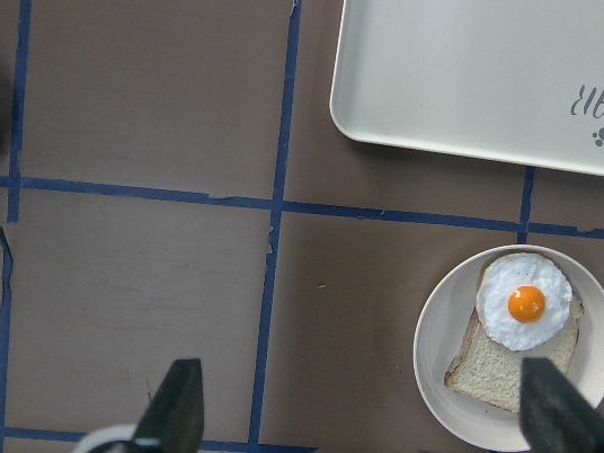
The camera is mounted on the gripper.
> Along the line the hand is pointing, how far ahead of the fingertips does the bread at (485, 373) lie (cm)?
32
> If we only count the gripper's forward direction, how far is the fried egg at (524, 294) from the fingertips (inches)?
12
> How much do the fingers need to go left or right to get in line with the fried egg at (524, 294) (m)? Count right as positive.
+0.18
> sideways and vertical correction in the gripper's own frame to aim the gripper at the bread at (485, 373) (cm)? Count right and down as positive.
(+15, +16)
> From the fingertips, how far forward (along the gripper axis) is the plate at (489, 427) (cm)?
33
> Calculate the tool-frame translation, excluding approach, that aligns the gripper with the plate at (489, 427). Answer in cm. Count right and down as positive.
(+15, +22)
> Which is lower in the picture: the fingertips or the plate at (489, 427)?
the plate at (489, 427)
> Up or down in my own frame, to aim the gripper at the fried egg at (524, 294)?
down
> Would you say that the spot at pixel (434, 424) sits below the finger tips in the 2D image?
yes
